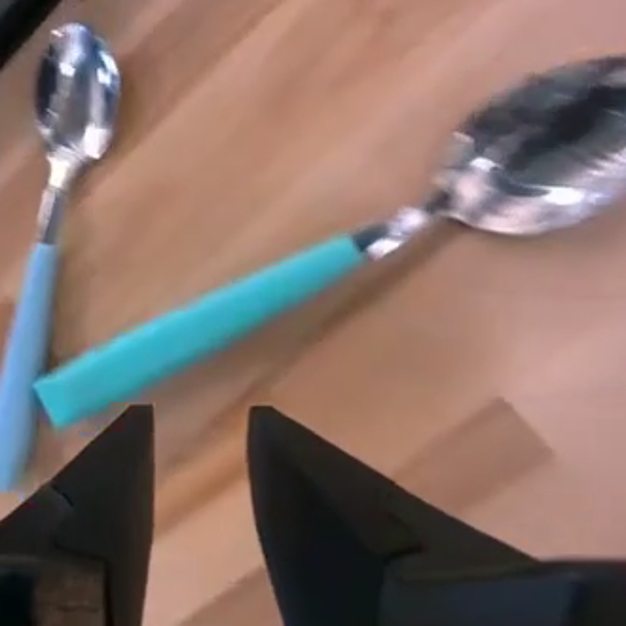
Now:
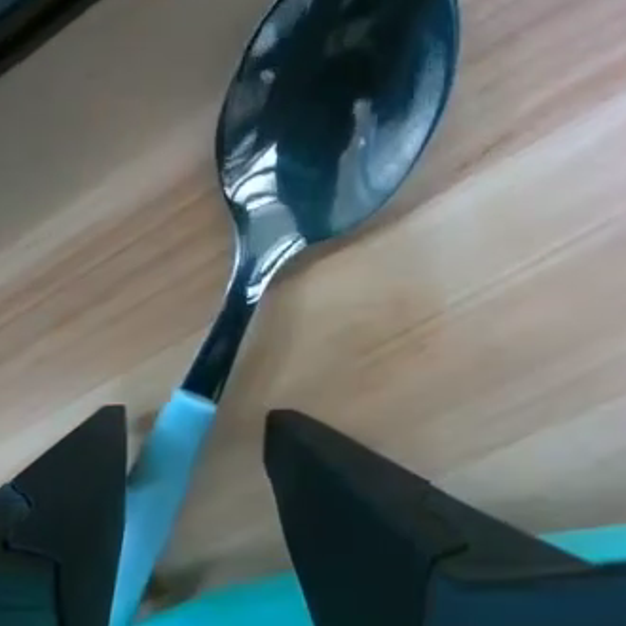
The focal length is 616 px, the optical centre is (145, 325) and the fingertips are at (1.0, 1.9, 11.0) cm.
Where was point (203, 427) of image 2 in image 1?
[50, 258]
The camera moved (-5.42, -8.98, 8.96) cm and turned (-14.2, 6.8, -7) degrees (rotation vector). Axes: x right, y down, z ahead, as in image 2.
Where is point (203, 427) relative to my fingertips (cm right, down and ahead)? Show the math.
In image 1: (50, 258)
Lens distortion: small
With the camera's turn undone = (50, 258) rotated by (14.2, -6.8, 7) degrees = (-16, 75)
Parallax in y = 75 − 427 = -352 px
Pixels from centre = 75 − 325 = -250 px
Depth = (focal length × move down − pixels from centre × move ahead) ÷ parallax = (616 × (-8.98) − (-250) × 8.96) ÷ (-352) = (-5531.68 − (-2240)) ÷ (-352) = -3291.68 ÷ (-352) = 9.4 cm
Right of the camera = (x − centre x) × depth ÷ focal length = (203 − 145) × 9.4 ÷ 616 = 0.9 cm
Down from the camera = (y − centre y) × depth ÷ focal length = (427 − 325) × 9.4 ÷ 616 = 1.6 cm
Offset = (right, down, depth) − fingertips = (0.9, 1.6, 9.4) − (1.0, 1.9, 11.0) = (-0.1, -0.3, -1.6) cm
Between the fingers? yes
